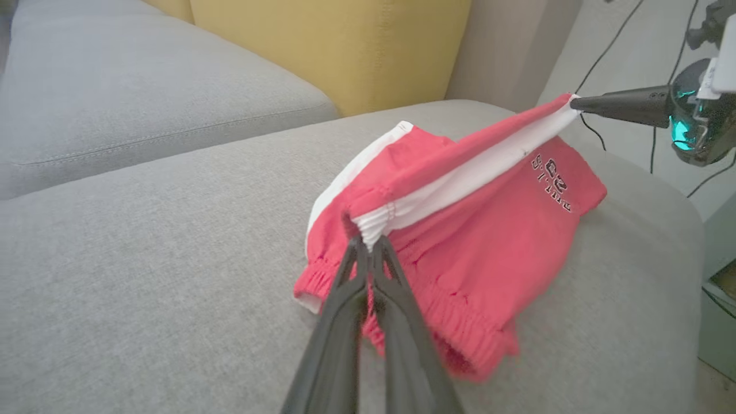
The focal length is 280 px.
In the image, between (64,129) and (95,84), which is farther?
(95,84)

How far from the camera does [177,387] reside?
0.134m

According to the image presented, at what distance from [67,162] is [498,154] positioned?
50.5 centimetres

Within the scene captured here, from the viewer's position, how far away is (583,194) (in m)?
0.283

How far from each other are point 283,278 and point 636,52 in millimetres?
949

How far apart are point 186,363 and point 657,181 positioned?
0.632 m

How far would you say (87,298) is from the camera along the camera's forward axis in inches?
6.28

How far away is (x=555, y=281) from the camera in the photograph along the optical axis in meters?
0.226

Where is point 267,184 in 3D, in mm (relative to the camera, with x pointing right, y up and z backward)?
(-94, 33, -264)

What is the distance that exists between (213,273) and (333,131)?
0.838 feet

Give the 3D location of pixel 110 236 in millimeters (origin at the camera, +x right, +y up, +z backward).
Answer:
(-187, -12, -198)

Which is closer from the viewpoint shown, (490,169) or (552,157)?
(490,169)

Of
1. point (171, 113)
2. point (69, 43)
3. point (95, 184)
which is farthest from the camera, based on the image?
point (69, 43)

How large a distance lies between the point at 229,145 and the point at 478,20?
0.682m

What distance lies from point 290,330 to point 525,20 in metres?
0.779

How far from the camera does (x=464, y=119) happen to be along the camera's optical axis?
19.25 inches

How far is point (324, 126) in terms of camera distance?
0.393 meters

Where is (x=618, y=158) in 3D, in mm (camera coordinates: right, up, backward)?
(424, 103, -460)

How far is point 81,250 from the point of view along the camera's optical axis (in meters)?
0.185

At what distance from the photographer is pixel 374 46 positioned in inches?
21.96

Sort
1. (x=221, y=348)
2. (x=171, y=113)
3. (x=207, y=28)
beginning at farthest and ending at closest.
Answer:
(x=207, y=28), (x=171, y=113), (x=221, y=348)

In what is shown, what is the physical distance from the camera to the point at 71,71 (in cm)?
48.3

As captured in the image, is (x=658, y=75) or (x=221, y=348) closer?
(x=221, y=348)
